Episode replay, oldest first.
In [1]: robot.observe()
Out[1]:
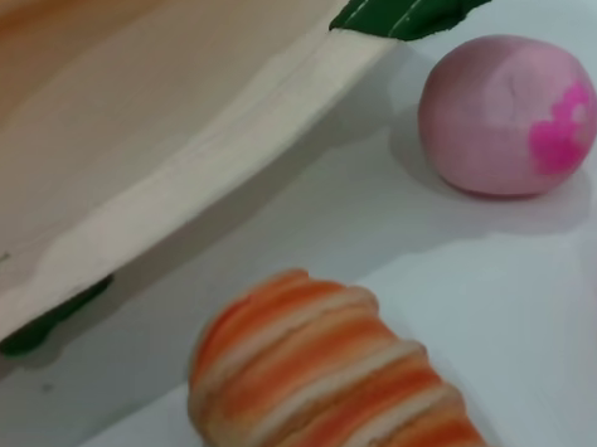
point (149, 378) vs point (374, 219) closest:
point (149, 378)
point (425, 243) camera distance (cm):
28
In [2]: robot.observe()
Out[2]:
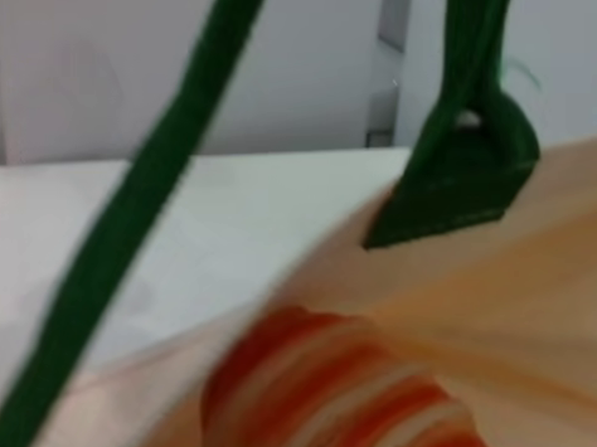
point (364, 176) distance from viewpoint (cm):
71
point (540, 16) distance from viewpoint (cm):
62
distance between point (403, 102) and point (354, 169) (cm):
14
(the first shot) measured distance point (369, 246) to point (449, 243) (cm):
3
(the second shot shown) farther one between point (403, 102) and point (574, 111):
point (403, 102)
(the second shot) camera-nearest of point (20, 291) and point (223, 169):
point (20, 291)
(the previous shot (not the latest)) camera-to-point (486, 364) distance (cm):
25
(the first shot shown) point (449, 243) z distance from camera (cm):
28
